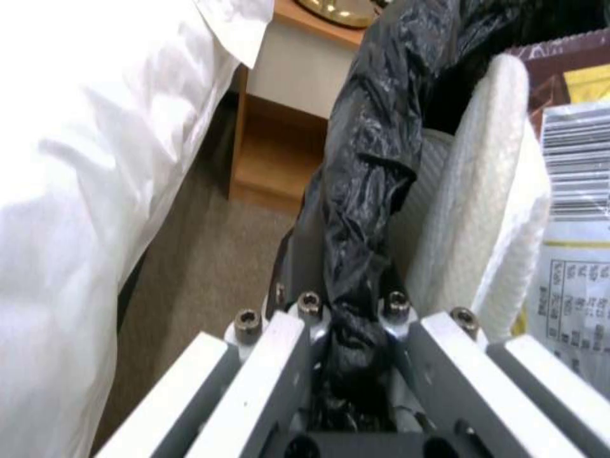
When the surface at (x=45, y=164) and the surface at (x=142, y=79) are compared by distance to the camera, the closer is the surface at (x=45, y=164).
When the surface at (x=150, y=198) and the surface at (x=137, y=301) are compared by distance to the camera, the closer is the surface at (x=150, y=198).
When the surface at (x=588, y=168) and the surface at (x=174, y=321) are compared by distance to the camera, the closer is the surface at (x=588, y=168).
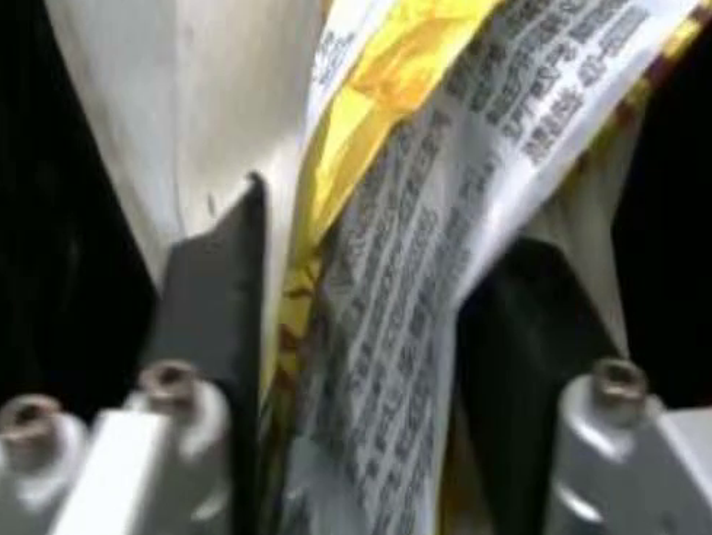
When the surface at (x=240, y=139) and the surface at (x=60, y=3) are compared by distance to the camera, the closer is the surface at (x=240, y=139).
When the surface at (x=211, y=155) and the surface at (x=373, y=371) are compared by distance to the camera, the closer is the surface at (x=373, y=371).
When the surface at (x=83, y=54) and the surface at (x=223, y=134) are compared by distance to the camera, the closer is the surface at (x=223, y=134).
